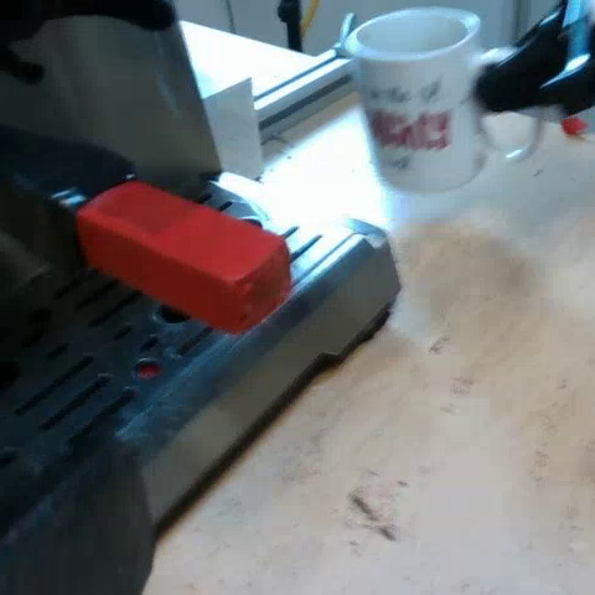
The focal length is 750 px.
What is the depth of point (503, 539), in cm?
32.7
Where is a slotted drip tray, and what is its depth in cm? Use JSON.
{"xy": [242, 348], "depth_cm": 34.0}
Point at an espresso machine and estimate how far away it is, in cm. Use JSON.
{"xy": [118, 112], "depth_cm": 39.2}
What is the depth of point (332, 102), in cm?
67.9
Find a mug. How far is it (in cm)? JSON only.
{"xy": [422, 105], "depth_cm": 45.6}
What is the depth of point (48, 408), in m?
0.304
